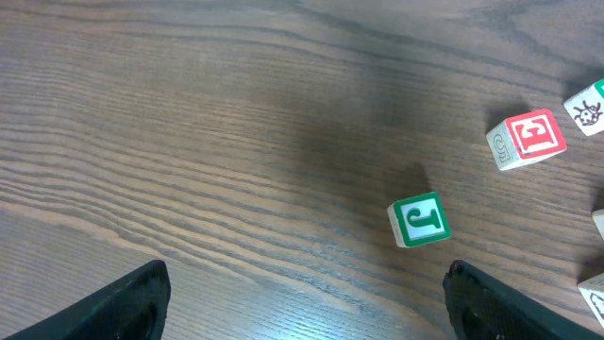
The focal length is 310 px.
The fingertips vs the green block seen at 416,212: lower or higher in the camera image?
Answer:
lower
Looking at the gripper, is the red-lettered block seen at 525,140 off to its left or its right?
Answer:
right
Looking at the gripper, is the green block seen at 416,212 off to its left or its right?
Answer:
right
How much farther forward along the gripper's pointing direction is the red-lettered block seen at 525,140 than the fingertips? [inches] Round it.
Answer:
5
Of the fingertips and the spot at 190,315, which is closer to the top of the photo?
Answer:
the fingertips
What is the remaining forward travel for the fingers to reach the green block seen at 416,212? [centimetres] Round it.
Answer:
9
